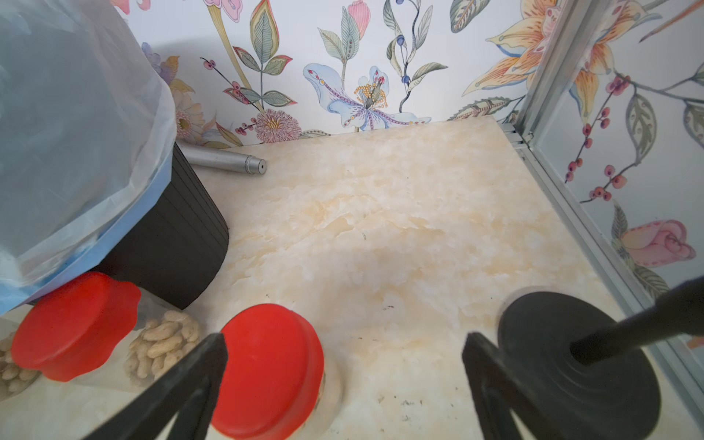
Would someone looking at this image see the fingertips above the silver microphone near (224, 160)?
No.
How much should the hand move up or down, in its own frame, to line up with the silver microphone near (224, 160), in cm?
Down by 3.5 cm.
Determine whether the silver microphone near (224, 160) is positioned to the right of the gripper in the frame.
No.
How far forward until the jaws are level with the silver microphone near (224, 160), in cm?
37.4 cm.
